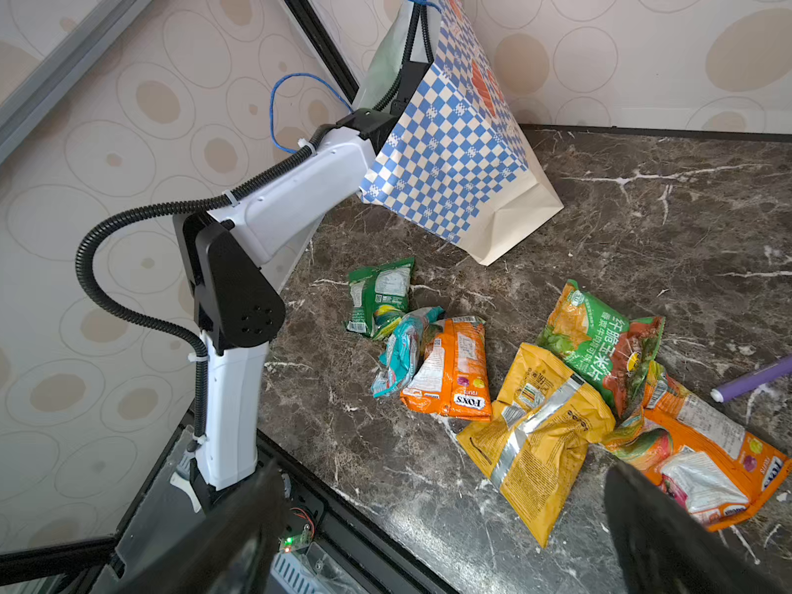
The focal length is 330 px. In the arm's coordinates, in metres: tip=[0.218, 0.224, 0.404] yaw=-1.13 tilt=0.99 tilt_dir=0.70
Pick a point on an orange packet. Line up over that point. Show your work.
Orange packet: pixel (445, 388)
Where the gripper would land: (554, 483)
Offset right in the image ≈ -0.131 m
Offset up in the image ≈ 0.106 m
Image right, in the arm's axes = (cos(yaw), sin(yaw)) = (cos(-1.13), sin(-1.13)) = (0.427, -0.904)
Image up, in the arm's axes = (-sin(yaw), cos(yaw)) = (0.904, 0.427)
Move = offset right × image right + offset up × image up = -0.131 × (0.427, -0.904) + 0.106 × (0.904, 0.427) = (0.040, 0.164) m
Goal = tip + move = (0.218, 0.224) + (0.040, 0.164) = (0.258, 0.388) m
Length of the move = √(0.040² + 0.164²) = 0.169 m
Lined up already (within 0.02 m)? 0.169 ≥ 0.02, so no
